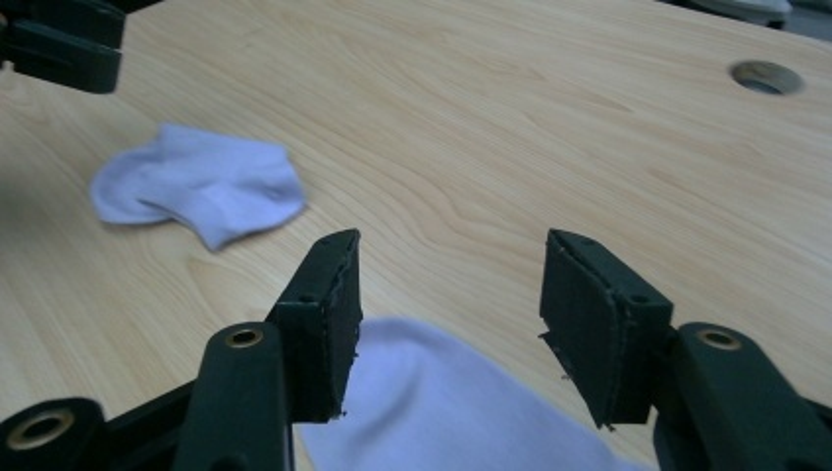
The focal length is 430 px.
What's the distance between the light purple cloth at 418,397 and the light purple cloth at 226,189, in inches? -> 6.9 inches
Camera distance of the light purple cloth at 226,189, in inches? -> 10.5 inches
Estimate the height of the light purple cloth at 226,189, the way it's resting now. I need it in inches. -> 0.7 inches
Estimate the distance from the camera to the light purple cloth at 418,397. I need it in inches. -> 7.3 inches
